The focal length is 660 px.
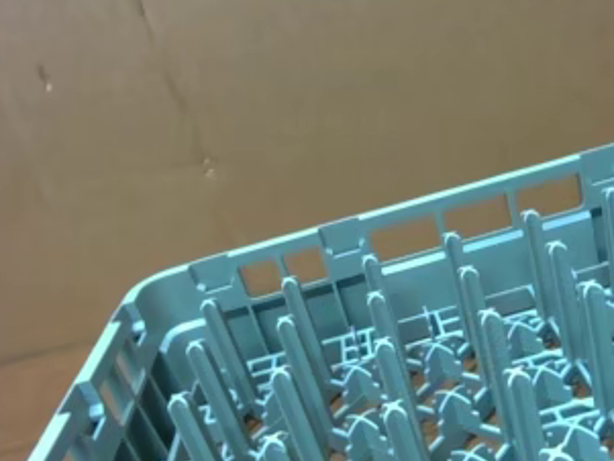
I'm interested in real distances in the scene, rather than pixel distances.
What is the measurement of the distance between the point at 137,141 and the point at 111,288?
0.149 meters

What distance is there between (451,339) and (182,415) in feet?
0.609

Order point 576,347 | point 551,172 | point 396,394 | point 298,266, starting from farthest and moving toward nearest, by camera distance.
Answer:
point 298,266, point 551,172, point 576,347, point 396,394

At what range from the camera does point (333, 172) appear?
23.59 inches

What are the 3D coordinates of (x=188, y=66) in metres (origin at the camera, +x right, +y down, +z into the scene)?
(-0.095, -0.135, 0.578)

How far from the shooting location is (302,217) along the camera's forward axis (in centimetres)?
61.7

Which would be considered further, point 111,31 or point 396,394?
point 111,31

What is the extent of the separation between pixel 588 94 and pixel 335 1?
0.747 feet

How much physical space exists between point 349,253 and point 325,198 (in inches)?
6.04

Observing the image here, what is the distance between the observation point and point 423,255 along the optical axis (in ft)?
1.492

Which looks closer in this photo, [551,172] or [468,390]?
[468,390]

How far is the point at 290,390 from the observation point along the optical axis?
0.324 metres

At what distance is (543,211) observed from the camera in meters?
0.486

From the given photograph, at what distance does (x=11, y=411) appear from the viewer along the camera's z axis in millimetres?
595

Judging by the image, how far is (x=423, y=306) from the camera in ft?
1.487

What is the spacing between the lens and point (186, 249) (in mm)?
639

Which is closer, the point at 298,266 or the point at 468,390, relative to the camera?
the point at 468,390

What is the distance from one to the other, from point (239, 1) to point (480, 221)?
0.857ft

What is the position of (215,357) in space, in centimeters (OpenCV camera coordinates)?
(-6.0, 8.6, 44.9)

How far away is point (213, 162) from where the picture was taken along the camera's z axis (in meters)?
0.605

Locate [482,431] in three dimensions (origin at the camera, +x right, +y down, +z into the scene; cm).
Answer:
(9.5, 10.9, 34.4)

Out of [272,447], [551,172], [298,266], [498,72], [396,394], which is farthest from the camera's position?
[498,72]

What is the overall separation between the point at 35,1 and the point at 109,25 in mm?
58
